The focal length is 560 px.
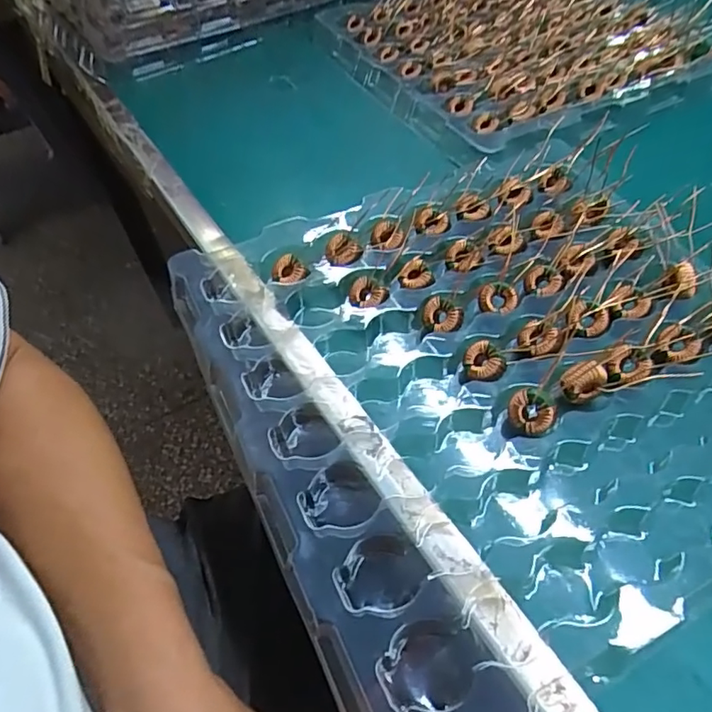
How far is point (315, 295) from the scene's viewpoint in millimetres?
332

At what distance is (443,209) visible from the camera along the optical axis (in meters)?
0.364

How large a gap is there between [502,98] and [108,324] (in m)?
1.114

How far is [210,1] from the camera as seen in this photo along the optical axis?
56.0 centimetres

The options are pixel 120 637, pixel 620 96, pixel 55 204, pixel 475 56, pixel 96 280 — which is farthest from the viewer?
pixel 55 204

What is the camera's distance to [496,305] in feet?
1.037

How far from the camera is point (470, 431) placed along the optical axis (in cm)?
27.4

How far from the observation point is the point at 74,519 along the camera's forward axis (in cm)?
29.3

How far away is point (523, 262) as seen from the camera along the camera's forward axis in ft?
1.090

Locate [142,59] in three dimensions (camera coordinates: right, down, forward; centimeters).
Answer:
(-20.1, -27.8, 54.3)

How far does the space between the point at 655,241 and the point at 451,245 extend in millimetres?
121

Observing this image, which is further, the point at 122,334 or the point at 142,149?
the point at 122,334

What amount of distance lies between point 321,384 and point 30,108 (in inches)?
54.68

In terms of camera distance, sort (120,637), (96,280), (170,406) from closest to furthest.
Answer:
(120,637), (170,406), (96,280)

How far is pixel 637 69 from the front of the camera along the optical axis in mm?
469

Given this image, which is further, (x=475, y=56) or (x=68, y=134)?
(x=68, y=134)

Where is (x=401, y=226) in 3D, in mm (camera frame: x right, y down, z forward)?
(28, -79, 346)

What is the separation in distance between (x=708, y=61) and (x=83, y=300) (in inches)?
51.73

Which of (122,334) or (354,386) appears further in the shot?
(122,334)

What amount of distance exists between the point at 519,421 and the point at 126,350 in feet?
3.797

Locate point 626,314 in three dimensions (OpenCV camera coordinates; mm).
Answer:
(150, -23, 307)

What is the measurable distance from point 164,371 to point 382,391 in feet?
3.368

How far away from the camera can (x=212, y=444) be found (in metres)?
1.109
